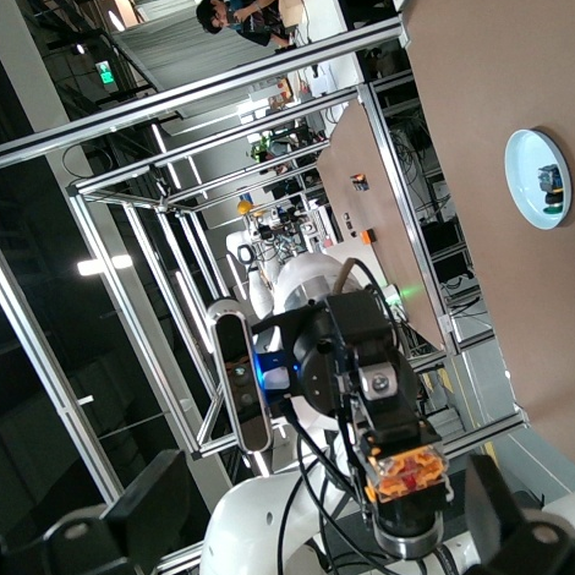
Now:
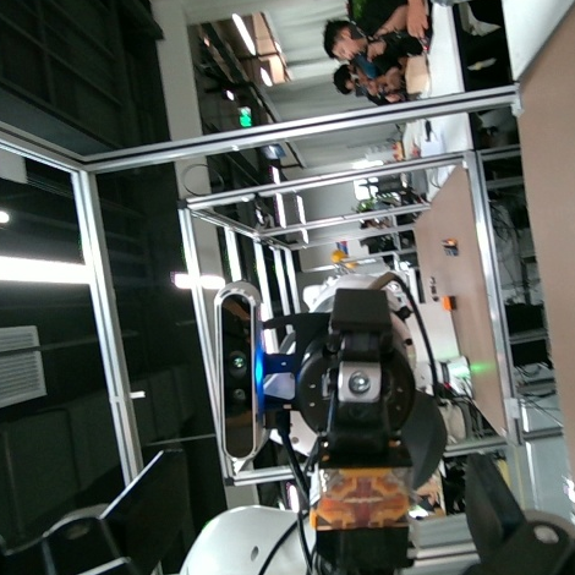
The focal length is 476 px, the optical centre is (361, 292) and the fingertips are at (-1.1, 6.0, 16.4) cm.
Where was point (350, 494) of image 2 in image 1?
[400, 471]
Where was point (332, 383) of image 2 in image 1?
[354, 385]
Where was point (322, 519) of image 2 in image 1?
[383, 494]
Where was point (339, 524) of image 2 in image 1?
[396, 494]
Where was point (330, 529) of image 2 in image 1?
[390, 499]
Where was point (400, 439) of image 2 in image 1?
[422, 419]
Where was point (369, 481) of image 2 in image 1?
[412, 458]
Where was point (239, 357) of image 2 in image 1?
[239, 367]
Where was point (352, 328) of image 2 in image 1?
[361, 338]
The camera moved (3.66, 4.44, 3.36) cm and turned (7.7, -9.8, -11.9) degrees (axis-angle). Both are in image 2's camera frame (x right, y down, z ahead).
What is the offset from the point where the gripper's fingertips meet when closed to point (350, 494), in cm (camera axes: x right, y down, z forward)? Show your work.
Same point in image 1: (400, 471)
Lens distortion: small
Without the rotation = (400, 471) rotated by (-7.7, 9.8, 11.9) degrees = (440, 567)
Parallax in x = 440 - 350 = 90 px
Pixels from centre = 440 - 361 = 79 px
Depth = (focal length * move right - pixels from centre * move ahead) / parallax = (476 * 3.66 - 79 * 3.36) / 90 = (1742.16 - 265.44) / 90 = 1476.72 / 90 = 16.4 cm
Right of the camera = (x - centre x) * depth / focal length = (350 - 361) * 16.4 / 476 = -0.4 cm
Down from the camera = (y - centre y) * depth / focal length = (494 - 292) * 16.4 / 476 = 7.0 cm
Offset = (right, down, depth) - fingertips = (-0.4, 7.0, 16.4) - (-1.1, 6.0, 16.4) = (0.7, 1.0, 0.0) cm
Is that point where the fingertips would close? maybe
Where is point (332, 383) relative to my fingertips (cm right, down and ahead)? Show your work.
Same point in image 1: (354, 385)
Lens distortion: small
Without the rotation = (354, 385) rotated by (-7.7, 9.8, 11.9) degrees = (410, 459)
Parallax in x = 410 - 332 = 78 px
Pixels from centre = 410 - 361 = 49 px
Depth = (focal length * move right - pixels from centre * move ahead) / parallax = (476 * 3.66 - 49 * 3.36) / 78 = (1742.16 - 164.64) / 78 = 1577.52 / 78 = 20.2 cm
Right of the camera = (x - centre x) * depth / focal length = (332 - 361) * 20.2 / 476 = -1.2 cm
Down from the camera = (y - centre y) * depth / focal length = (383 - 292) * 20.2 / 476 = 3.9 cm
Offset = (right, down, depth) - fingertips = (-1.2, 3.9, 20.2) - (-1.1, 6.0, 16.4) = (-0.1, -2.1, 3.8) cm
Is that point where the fingertips would close? no
